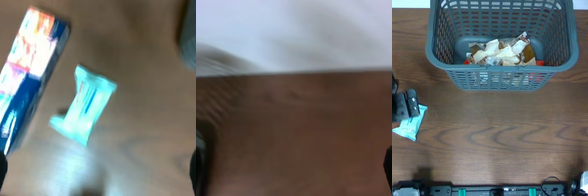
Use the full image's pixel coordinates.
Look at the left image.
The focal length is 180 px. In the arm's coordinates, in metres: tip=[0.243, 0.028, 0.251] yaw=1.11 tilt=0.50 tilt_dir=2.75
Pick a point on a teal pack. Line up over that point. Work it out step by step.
Teal pack: at (85, 106)
Going straight down, the gripper lands at: (93, 120)
Offset right in the picture ~ -0.013 m
Offset up in the picture ~ 0.027 m
Picture right, in the arm's axes = (cos(yaw), sin(yaw)) = (cos(1.11), sin(1.11)) = (0.445, 0.896)
Picture up, in the arm's axes = (-sin(yaw), cos(yaw)) = (-0.896, 0.445)
Move = offset right * picture right + offset up * picture up = -0.013 * (0.445, 0.896) + 0.027 * (-0.896, 0.445) = (-0.030, 0.000) m
New position = tip + move = (0.243, 0.028) + (-0.030, 0.000) = (0.213, 0.028) m
Distance to move = sqrt((-0.030)**2 + 0.000**2) = 0.030 m
Lined up already (within 0.02 m)? 0.030 >= 0.02, so no
